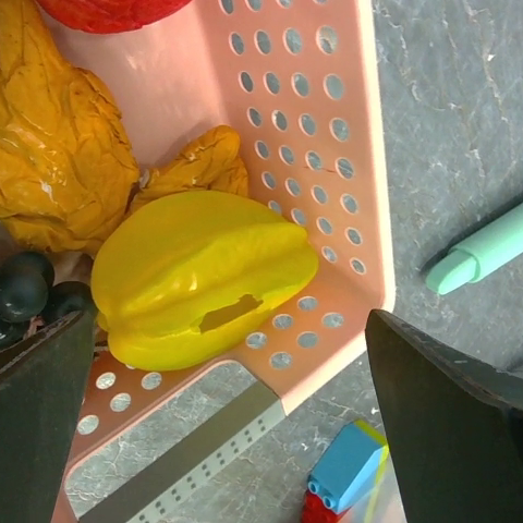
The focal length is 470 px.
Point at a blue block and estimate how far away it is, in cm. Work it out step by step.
Position in the image: (341, 478)
Opposite edges: (326, 450), (372, 484)
Size in pixels = √((372 − 326)² + (484 − 450)²) = 57 px
Actual size ≈ 4.3 cm
Distance = focal length × actual size ÷ size in pixels = 470 × 4.3 ÷ 57 = 35.5 cm
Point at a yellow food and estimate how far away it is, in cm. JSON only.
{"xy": [203, 262], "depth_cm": 15.0}
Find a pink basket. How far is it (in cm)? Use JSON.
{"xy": [252, 64], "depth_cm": 17.9}
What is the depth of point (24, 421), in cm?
9.9
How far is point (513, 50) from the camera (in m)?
0.326
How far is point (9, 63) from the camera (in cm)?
13.3
